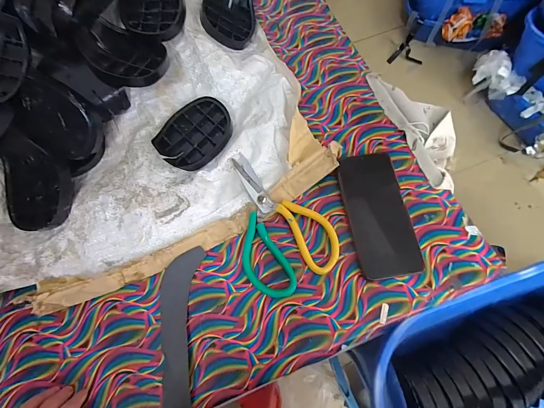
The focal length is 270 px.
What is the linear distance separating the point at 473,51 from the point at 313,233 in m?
1.467

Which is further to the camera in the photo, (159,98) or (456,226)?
(159,98)

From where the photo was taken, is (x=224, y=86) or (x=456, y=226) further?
(x=224, y=86)

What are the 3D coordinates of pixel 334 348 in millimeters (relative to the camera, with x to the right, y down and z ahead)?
(70, 163, 303)

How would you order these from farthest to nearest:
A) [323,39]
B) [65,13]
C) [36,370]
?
[323,39] > [65,13] > [36,370]

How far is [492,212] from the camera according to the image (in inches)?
46.43

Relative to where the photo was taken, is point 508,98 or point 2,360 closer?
point 2,360

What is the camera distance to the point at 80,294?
32.6 cm

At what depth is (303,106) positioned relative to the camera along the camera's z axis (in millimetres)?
413

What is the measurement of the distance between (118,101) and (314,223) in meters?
0.331

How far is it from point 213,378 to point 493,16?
1.622m

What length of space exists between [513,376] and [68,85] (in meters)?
0.748

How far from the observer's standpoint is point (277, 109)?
1.232 feet

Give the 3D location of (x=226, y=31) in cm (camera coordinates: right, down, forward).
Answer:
(-7.2, -27.5, 42.8)

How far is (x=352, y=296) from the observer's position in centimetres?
32.1

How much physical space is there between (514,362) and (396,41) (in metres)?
1.490

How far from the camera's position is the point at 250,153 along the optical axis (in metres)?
0.376

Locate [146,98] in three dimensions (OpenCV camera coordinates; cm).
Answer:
(-18.8, -15.7, 40.1)

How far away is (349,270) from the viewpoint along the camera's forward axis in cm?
33.2

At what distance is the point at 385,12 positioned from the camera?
65.82 inches

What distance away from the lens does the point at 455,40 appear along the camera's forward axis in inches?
47.74

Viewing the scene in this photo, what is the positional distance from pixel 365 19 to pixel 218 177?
1923mm

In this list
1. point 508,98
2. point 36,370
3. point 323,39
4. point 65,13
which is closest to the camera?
point 36,370
